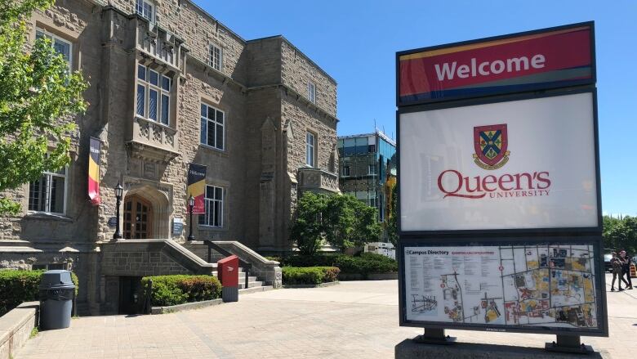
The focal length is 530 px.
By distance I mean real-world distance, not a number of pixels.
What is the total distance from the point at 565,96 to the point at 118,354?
6.97 m

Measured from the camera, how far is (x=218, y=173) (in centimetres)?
2552

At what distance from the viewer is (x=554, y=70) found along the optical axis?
18.6 ft

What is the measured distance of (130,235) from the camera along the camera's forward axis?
67.5ft

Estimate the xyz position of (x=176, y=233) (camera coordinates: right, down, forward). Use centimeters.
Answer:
(-579, 220, 2177)

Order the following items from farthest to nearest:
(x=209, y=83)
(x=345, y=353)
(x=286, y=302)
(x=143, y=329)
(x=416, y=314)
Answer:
(x=209, y=83), (x=286, y=302), (x=143, y=329), (x=345, y=353), (x=416, y=314)

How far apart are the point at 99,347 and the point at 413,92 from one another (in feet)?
20.6

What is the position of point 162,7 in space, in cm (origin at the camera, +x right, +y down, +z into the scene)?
(-659, -726, 2253)

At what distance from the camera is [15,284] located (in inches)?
496

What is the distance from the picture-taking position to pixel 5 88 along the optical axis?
32.3 ft

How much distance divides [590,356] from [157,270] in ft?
47.0

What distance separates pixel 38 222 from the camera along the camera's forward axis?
16.2 m

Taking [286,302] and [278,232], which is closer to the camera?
[286,302]

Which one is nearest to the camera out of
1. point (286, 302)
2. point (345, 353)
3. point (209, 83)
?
point (345, 353)

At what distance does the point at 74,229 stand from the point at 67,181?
155 cm

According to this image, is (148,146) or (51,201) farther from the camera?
(148,146)

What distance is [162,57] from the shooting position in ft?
69.2

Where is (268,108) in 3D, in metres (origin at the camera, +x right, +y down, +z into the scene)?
(-2.63, -3.71, 27.83)

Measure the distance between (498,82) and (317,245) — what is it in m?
21.0

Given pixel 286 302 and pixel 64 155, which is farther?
pixel 286 302

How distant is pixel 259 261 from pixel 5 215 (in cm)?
858

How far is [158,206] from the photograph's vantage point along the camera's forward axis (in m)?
21.4

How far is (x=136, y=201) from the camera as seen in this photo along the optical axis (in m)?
21.0
